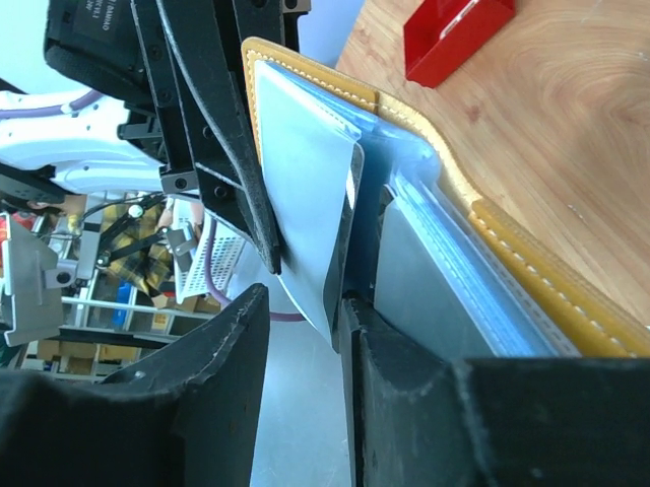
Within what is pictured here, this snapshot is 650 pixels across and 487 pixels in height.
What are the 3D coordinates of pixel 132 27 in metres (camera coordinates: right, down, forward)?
(-0.109, -0.122, 0.242)

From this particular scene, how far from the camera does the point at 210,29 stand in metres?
0.176

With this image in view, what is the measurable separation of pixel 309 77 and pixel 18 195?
1.575 ft

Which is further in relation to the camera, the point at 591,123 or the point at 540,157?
the point at 540,157

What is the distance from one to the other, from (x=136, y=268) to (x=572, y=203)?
160.6 cm

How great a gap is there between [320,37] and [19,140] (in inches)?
18.32

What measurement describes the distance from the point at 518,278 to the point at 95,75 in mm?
271

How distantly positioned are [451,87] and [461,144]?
0.062 meters

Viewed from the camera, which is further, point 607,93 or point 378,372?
point 607,93

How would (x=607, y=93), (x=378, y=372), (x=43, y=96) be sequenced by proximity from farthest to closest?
1. (x=43, y=96)
2. (x=607, y=93)
3. (x=378, y=372)

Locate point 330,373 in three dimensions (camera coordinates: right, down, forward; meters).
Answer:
(0.006, 0.144, 0.483)

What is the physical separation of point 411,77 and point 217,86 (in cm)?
25.8

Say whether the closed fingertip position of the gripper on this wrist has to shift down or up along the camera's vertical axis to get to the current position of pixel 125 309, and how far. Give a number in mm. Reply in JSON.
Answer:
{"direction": "down", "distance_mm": 605}

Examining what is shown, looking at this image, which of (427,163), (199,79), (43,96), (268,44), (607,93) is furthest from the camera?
(43,96)

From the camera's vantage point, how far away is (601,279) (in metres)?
0.231

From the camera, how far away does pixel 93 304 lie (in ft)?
13.122

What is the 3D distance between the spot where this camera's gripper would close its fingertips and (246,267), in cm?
74.5

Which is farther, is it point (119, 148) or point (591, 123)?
point (119, 148)

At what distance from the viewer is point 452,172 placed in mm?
94

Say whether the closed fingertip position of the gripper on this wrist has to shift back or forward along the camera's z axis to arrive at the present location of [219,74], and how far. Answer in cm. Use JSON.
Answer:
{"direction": "forward", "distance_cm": 2.8}

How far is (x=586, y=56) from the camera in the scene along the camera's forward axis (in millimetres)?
265

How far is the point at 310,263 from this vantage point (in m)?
0.148

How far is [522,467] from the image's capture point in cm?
3.0

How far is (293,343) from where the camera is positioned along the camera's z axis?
597 mm

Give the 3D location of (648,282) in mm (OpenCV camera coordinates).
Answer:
(157, 19, 211)

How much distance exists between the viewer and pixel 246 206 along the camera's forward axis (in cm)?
19.1

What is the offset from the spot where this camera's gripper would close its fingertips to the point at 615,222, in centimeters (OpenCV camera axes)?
(16.1, -2.8, 8.1)
